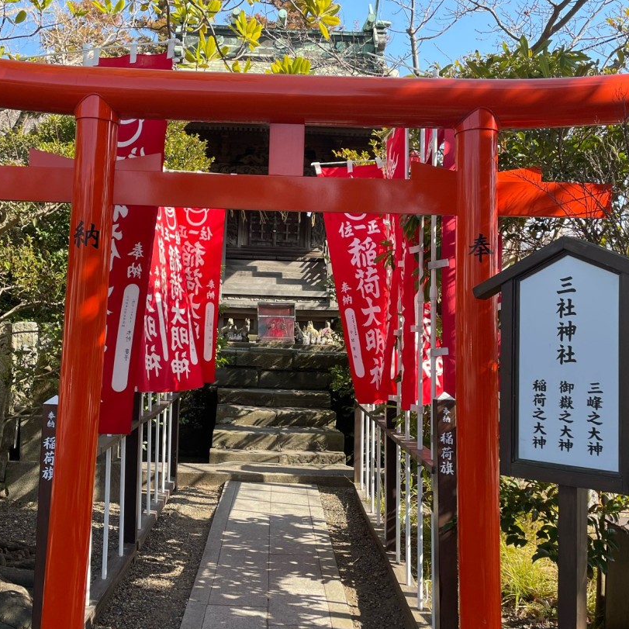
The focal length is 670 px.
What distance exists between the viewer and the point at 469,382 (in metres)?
2.99

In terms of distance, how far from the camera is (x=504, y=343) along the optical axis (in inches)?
106

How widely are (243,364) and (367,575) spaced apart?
5.51 metres

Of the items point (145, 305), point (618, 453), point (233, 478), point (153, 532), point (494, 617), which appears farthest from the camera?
point (233, 478)

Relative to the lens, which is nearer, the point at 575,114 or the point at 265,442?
the point at 575,114

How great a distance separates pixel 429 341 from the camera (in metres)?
4.19

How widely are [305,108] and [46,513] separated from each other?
226 cm

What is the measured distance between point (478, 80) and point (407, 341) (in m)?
1.63

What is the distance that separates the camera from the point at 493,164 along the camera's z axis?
10.3 feet

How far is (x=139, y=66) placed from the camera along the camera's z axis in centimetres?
356

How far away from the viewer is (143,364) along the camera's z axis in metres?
4.95

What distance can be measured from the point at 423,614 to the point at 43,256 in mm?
5687

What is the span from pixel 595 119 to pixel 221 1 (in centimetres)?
334

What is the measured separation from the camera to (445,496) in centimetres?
331

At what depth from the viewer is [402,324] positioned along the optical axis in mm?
4531

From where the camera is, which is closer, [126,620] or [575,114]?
[575,114]

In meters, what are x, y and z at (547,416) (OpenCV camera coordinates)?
(0.86, 0.38, 2.51)

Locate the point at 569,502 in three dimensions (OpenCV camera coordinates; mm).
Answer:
(929, 685, 2455)

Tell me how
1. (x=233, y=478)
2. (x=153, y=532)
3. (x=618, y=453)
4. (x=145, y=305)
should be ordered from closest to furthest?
(x=618, y=453) < (x=145, y=305) < (x=153, y=532) < (x=233, y=478)

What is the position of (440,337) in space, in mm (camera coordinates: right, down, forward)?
(926, 174, 4976)

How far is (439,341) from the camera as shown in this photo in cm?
487

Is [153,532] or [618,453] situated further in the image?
[153,532]

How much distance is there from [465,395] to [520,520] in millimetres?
2371
